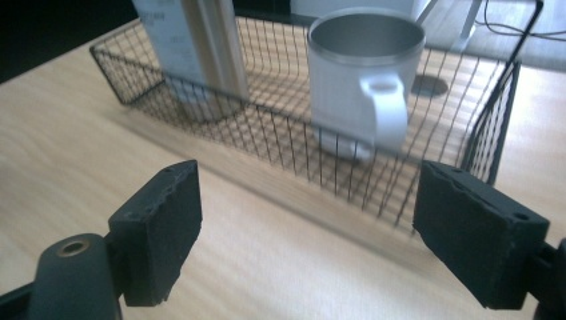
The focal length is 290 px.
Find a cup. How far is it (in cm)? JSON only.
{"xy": [366, 42], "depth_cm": 25.8}
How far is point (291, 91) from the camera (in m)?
0.351
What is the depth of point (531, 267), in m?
0.063
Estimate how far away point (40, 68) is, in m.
0.467
